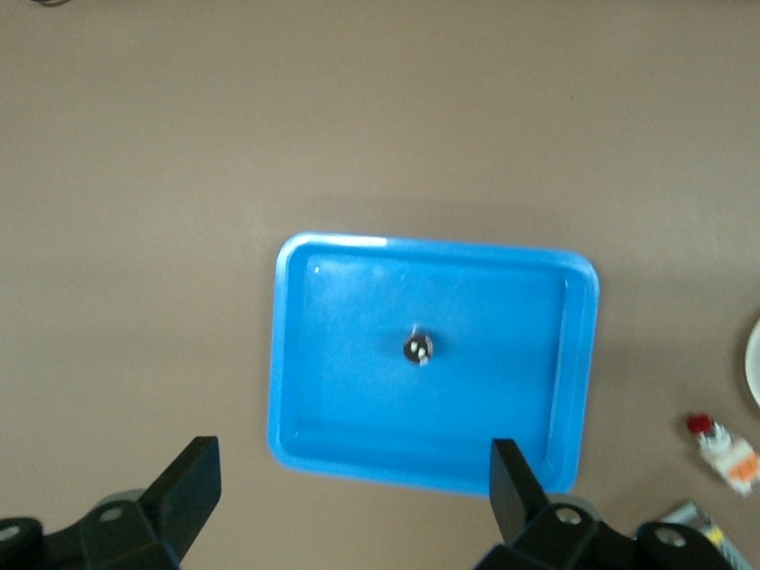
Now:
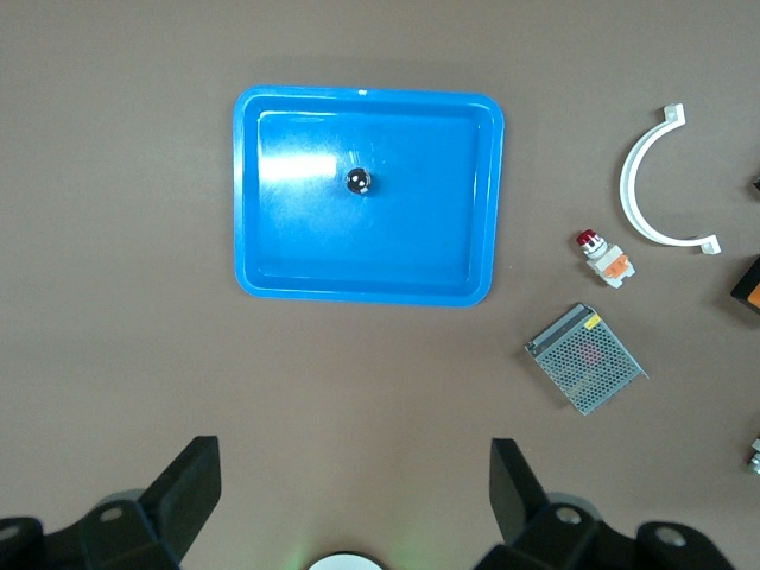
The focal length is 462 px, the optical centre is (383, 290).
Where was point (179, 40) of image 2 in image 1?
[224, 179]
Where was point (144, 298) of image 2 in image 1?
[164, 457]
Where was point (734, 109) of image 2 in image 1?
out of view
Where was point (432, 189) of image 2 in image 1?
[506, 355]
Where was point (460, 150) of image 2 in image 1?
[541, 311]
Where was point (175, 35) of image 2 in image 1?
[219, 172]
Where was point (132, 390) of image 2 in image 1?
hidden
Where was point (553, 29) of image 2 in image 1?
[660, 175]
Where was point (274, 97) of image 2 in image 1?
[326, 245]
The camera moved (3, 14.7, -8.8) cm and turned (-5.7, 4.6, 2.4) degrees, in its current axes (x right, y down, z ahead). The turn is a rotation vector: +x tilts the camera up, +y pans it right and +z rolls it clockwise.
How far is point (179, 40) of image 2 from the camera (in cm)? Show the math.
In image 1: (224, 179)
Lens distortion: small
Without the rotation = (224, 179) rotated by (5.7, -4.6, -2.4) degrees = (170, 133)
Shift in y = 133 - 40 = 93 px
Pixels from centre = 133 - 290 = -157 px
Depth = (focal length · move down - pixels from centre · move ahead) / shift = (462 · 14.7 - (-157) · (-8.8)) / 93 = (6791.4 - 1381.6) / 93 = 5409.8 / 93 = 58.2 cm
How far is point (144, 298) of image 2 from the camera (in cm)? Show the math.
In image 1: (164, 457)
Lens distortion: small
Without the rotation = (164, 457) rotated by (5.7, -4.6, -2.4) degrees = (131, 422)
Shift in y = 422 - 298 = 124 px
Pixels from centre = 422 - 290 = 132 px
Depth = (focal length · move down - pixels from centre · move ahead) / shift = (462 · 14.7 - 132 · (-8.8)) / 124 = (6791.4 - (-1161.6)) / 124 = 7953 / 124 = 64.1 cm
